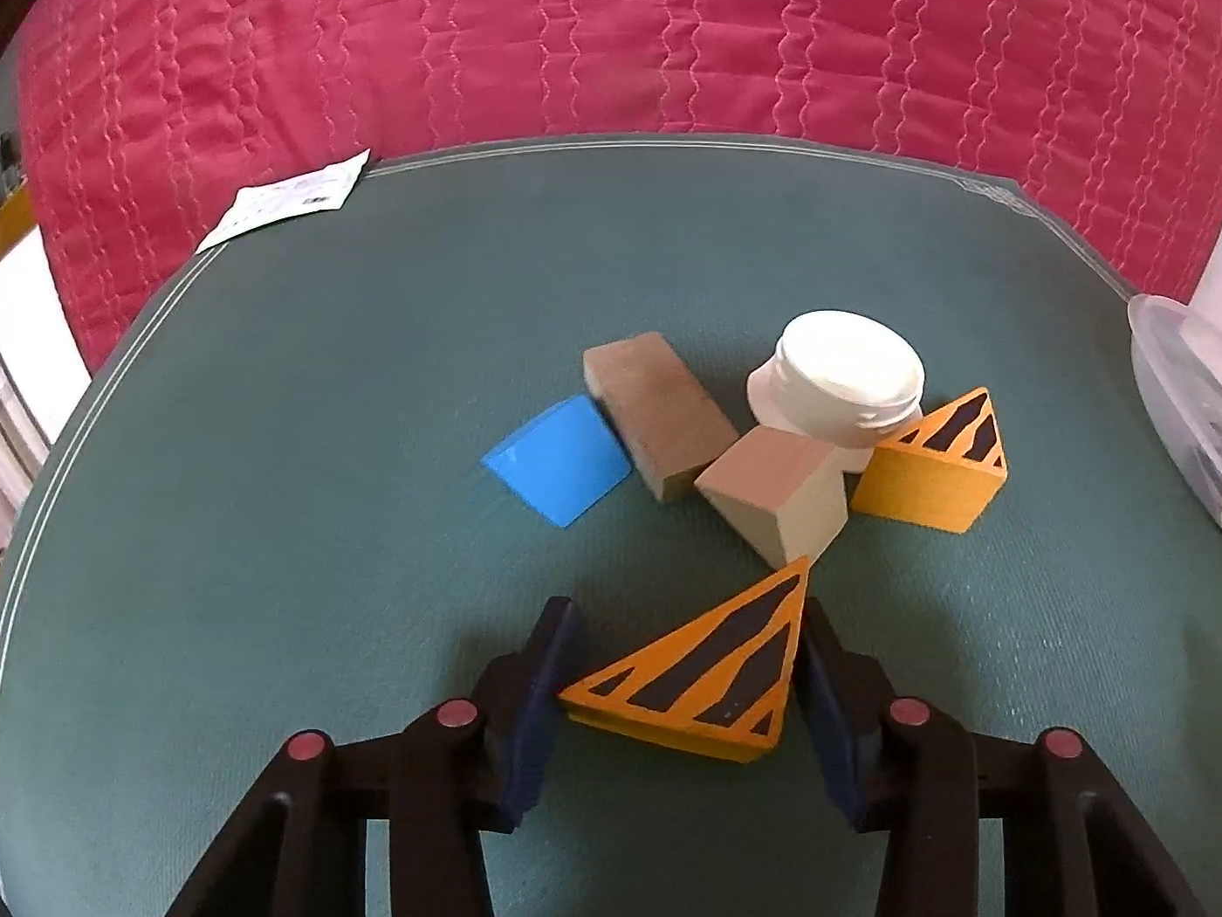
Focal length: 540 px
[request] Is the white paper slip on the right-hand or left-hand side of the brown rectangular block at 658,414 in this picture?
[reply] left
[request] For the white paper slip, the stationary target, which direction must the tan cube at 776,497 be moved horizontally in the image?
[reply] left
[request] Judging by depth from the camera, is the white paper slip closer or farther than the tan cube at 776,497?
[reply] farther
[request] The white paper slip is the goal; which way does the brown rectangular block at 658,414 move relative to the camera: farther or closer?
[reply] farther
